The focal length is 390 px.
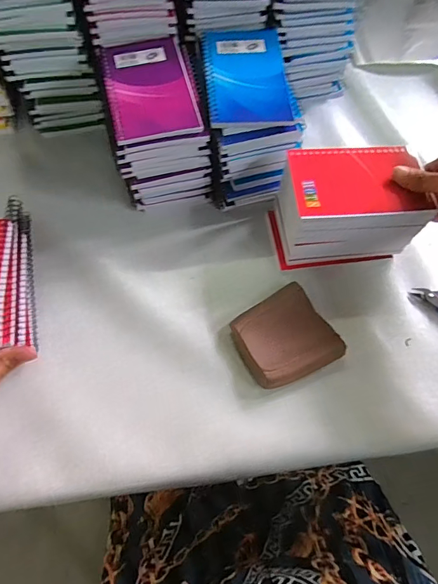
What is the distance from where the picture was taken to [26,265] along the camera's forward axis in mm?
403

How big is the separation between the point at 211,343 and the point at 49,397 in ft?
0.53

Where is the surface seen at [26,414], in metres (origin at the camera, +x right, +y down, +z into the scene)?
(-0.178, 0.114, 0.365)

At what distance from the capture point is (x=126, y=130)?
367 millimetres

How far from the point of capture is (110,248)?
44.2 centimetres

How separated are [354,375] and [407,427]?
0.215ft

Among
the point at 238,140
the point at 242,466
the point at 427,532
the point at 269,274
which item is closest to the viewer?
the point at 242,466

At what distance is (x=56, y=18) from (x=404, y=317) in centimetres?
47.0

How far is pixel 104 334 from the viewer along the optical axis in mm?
404

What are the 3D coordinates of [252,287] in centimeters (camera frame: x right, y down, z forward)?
(3.7, -0.5, 43.1)

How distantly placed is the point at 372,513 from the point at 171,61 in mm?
590

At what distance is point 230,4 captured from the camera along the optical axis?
42.5 centimetres

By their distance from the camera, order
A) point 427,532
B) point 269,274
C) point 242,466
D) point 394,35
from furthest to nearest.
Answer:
point 427,532
point 394,35
point 269,274
point 242,466

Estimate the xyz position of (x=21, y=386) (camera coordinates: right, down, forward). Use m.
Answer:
(-0.187, 0.090, 0.374)

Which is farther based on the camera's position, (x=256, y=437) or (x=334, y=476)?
(x=334, y=476)

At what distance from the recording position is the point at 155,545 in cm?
45.5

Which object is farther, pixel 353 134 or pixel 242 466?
pixel 353 134

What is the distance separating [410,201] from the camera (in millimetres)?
370

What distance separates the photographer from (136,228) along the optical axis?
45.4 centimetres

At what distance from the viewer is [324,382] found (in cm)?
39.2

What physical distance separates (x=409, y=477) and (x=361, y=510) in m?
0.87

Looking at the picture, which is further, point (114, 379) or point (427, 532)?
point (427, 532)

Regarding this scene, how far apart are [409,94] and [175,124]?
39.8 cm
